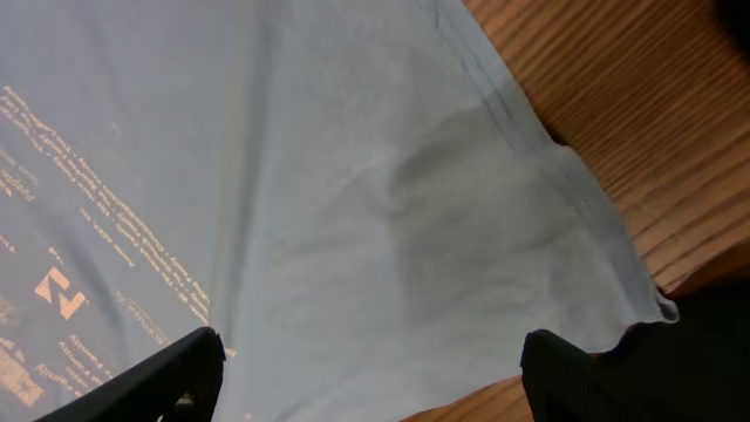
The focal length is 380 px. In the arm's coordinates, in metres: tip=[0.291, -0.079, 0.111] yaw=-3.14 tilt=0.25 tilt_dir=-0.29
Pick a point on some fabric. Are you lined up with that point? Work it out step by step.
Fabric: pixel (290, 179)
Where the gripper would land: (426, 199)
Error right in the picture ~ -0.080 m
Error up in the picture ~ 0.005 m
Picture right, in the arm's axes = (cos(yaw), sin(yaw)) = (cos(-3.14), sin(-3.14)) = (-1.000, -0.002)
Picture up, in the arm's axes = (-sin(yaw), cos(yaw)) = (0.002, -1.000)
Move = error right * picture right + error up * picture up = -0.080 * (-1.000, -0.002) + 0.005 * (0.002, -1.000) = (0.080, -0.005) m
New position = tip + move = (0.291, -0.079) + (0.080, -0.005) = (0.371, -0.084) m
Distance to move = sqrt(0.080**2 + (-0.005)**2) = 0.080 m
Lined up (within 0.02 m)? 0.080 >= 0.02, so no
